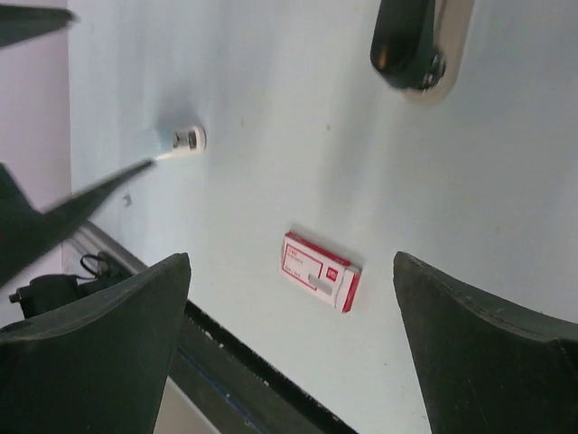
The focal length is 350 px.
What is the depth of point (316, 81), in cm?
28.6
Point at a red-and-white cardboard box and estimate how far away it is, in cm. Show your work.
Location: (326, 275)
Edge pixels: (306, 291), (330, 251)
Size in the image = √((330 − 306)² + (291 − 251)²) = 47 px
Actual size ≈ 4.2 cm
Distance = focal length × actual size / size in the image = 350 × 4.2 / 47 = 31.3 cm
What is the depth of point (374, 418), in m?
0.293
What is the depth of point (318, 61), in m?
0.283
